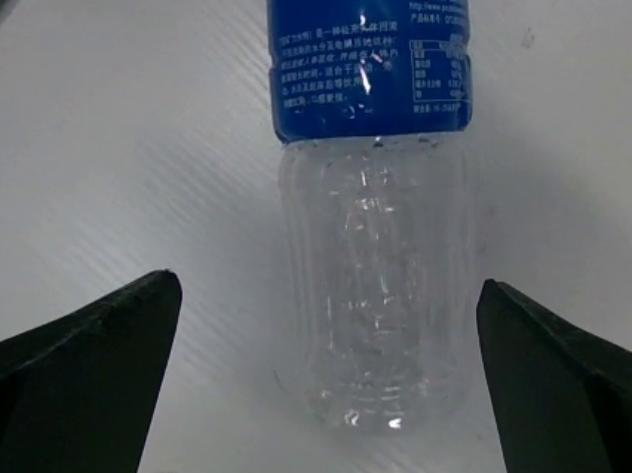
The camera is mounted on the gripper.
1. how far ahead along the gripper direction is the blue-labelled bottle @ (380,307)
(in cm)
4.3
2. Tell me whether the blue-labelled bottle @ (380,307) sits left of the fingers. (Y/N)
N.
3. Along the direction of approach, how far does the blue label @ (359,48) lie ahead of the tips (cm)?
6.0
